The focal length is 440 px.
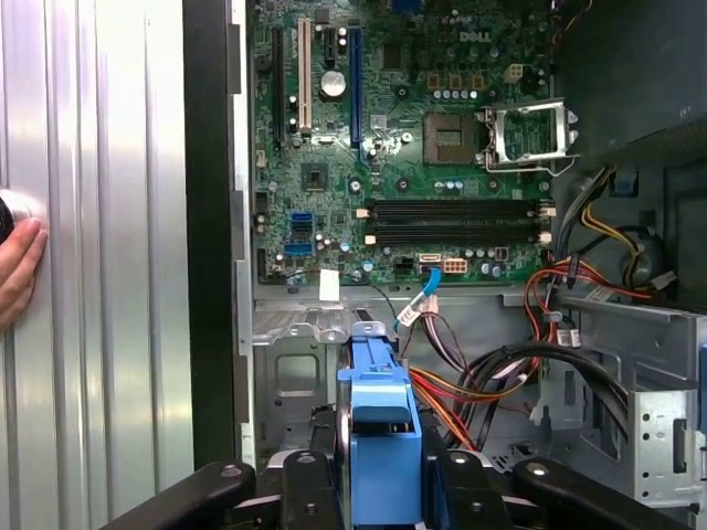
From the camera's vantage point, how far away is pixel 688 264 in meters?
0.351

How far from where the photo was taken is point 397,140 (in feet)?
1.157

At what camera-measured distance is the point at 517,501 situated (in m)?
0.103

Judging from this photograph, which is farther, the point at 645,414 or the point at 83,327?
the point at 83,327

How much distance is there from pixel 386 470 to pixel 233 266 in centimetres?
11.2

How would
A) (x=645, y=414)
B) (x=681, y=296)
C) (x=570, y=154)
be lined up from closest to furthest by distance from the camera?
1. (x=645, y=414)
2. (x=570, y=154)
3. (x=681, y=296)

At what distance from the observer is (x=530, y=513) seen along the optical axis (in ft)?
0.332

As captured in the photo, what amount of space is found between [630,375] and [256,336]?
22.7 centimetres

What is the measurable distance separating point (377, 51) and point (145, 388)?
13.26 inches

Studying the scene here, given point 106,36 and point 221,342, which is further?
point 106,36

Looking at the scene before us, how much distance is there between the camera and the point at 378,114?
35.1 cm

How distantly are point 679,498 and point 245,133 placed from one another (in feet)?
0.926

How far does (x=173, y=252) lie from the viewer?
363 millimetres

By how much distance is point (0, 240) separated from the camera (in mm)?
327

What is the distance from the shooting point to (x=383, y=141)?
1.155 ft

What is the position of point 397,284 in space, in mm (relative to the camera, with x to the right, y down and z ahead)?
(36, 11, 358)

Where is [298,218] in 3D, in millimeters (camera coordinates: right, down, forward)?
(-43, -41, 342)

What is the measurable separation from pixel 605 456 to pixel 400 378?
0.784 feet

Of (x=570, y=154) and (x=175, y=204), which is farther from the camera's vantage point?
(x=175, y=204)

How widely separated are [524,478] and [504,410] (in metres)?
0.296

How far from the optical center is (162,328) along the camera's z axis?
0.364 meters

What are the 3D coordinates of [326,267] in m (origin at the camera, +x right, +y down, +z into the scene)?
(-0.022, -0.002, 0.351)

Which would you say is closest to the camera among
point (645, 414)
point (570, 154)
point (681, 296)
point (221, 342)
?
point (221, 342)
